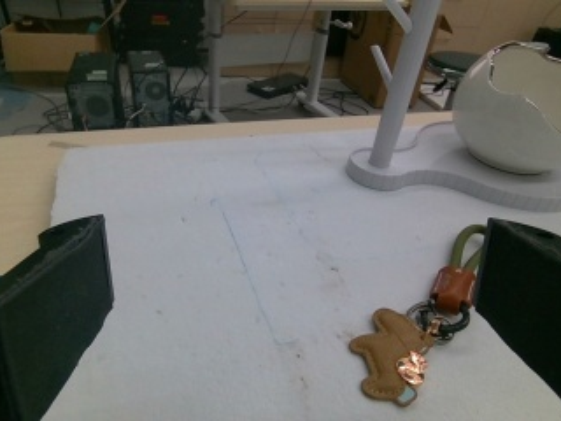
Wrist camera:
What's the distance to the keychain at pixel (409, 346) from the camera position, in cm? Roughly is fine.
About 22 cm from the camera.
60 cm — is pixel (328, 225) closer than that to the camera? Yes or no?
yes
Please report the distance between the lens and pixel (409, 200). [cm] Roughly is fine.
I'd say 36 cm.
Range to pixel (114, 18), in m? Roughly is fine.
Maybe 2.41 m.
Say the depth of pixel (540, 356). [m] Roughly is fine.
Depth: 0.08 m.
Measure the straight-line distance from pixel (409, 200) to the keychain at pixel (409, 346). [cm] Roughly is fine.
Straight line: 17 cm.
